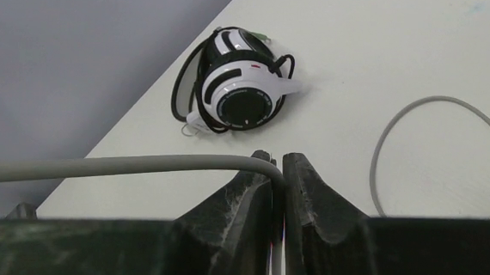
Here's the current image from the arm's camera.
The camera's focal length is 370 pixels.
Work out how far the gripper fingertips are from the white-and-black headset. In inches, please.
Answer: 11.1 inches
